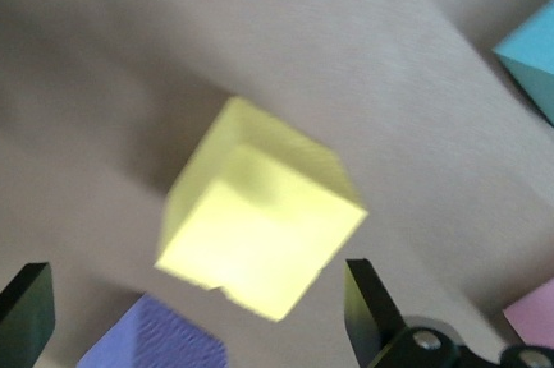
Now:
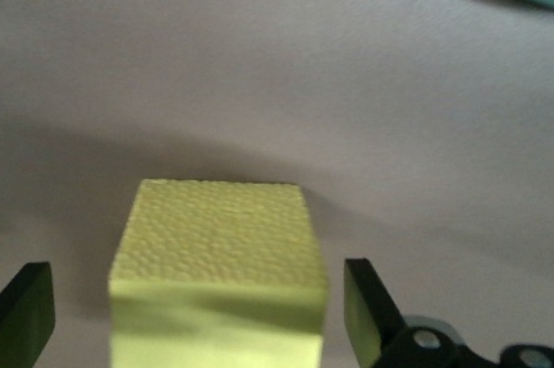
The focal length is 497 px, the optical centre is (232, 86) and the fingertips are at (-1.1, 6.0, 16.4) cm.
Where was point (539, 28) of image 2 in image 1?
[531, 127]
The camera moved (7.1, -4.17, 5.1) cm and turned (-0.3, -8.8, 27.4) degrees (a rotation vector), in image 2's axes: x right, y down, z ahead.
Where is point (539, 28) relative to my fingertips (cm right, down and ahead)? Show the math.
Match in image 1: (531, 127)
Lens distortion: small
Without the rotation = (531, 127) rotated by (0.3, 8.8, -27.4) degrees = (626, -49)
Parallax in x = 626 − 539 = 87 px
Pixels from centre = 626 − 232 = 394 px
Depth = (focal length × move right − pixels from centre × move ahead) ÷ parallax = (497 × 7.1 − 394 × 5.1) ÷ 87 = (3528.7 − 2009.4) ÷ 87 = 1519.3 ÷ 87 = 17.5 cm
Right of the camera = (x − centre x) × depth ÷ focal length = (539 − 232) × 17.5 ÷ 497 = 10.8 cm
Down from the camera = (y − centre y) × depth ÷ focal length = (28 − 86) × 17.5 ÷ 497 = -2.0 cm
Offset = (right, down, depth) − fingertips = (10.8, -2.0, 17.5) − (-1.1, 6.0, 16.4) = (11.9, -8.0, 1.1) cm
Would the fingertips close on that exact spot? no
